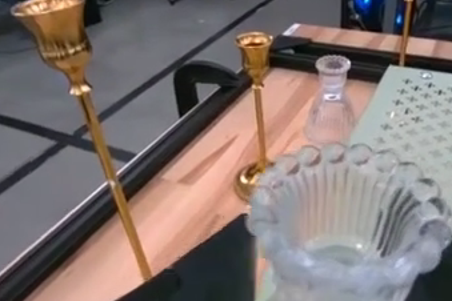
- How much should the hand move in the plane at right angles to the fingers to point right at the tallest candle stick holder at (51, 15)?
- 123 mm left; 51 mm up
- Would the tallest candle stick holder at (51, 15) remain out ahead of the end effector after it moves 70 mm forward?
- yep
